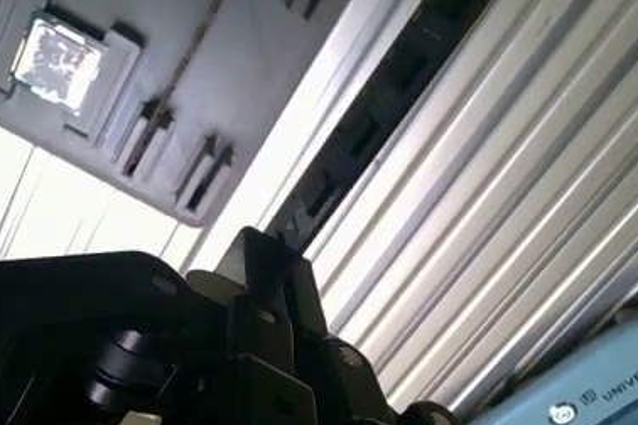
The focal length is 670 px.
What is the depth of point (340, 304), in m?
0.400
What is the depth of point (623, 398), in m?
0.391
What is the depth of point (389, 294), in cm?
39.7
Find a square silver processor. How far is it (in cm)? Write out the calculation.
Location: (59, 59)
Edges: (22, 45), (93, 81)
Size in pixels = sqrt((93 - 22)^2 + (81 - 45)^2) = 80 px
Physical size: about 3.6 cm
Distance from the camera = focal length * physical size / size in pixels = 670 * 3.6 / 80 = 30.1 cm
